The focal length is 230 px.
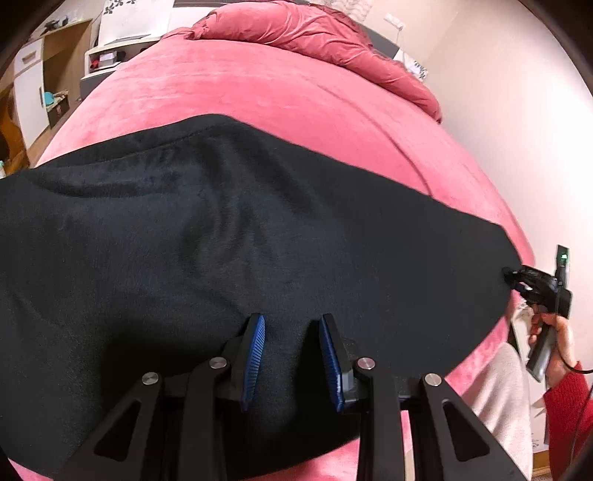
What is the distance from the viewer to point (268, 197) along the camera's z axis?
0.164 meters

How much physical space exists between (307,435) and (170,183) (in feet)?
0.595

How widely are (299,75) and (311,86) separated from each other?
10.0 centimetres

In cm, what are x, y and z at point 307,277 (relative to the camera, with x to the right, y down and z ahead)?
(1.0, 1.3, 14.5)

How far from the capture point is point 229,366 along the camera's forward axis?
3.02 inches

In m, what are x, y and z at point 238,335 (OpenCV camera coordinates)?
(-0.028, 0.041, 0.111)

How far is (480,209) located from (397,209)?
0.488m

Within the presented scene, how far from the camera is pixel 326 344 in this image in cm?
9.6

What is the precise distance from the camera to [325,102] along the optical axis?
1.244ft

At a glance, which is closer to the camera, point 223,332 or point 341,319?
point 223,332

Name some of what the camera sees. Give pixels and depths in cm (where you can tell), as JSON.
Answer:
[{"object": "red sleeve", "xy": [567, 399]}, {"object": "pink bed", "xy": [259, 92], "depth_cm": 31.7}]

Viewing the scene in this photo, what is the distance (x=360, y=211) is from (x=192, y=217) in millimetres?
140

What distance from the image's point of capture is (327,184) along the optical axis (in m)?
0.192

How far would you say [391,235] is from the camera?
0.197 meters

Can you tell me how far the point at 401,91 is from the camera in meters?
0.986

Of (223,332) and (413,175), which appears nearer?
(223,332)

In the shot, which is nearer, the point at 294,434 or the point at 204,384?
the point at 204,384

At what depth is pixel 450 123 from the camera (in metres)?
1.546
